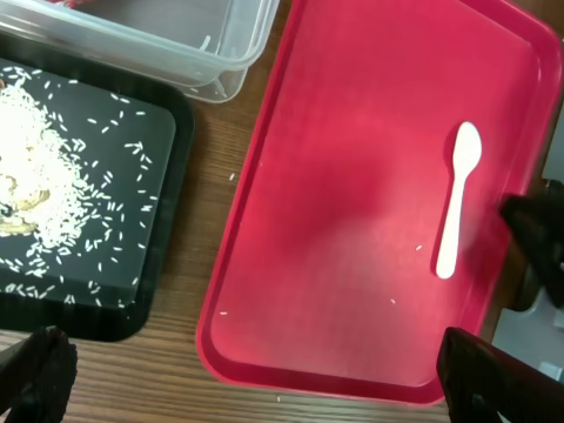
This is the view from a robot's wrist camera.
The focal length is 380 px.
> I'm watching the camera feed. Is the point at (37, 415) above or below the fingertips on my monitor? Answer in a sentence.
In the image, the point at (37, 415) is below the fingertips.
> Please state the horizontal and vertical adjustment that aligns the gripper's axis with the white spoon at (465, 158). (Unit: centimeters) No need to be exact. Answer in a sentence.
In the tool frame, pointing the fingers straight at the white spoon at (465, 158) calls for a shift of 21 centimetres to the right and 4 centimetres down.
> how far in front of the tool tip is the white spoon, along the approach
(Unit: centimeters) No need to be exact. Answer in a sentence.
The forward offset of the white spoon from the gripper's fingertips along the gripper's axis is 29 centimetres.
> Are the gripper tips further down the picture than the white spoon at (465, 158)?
Yes.
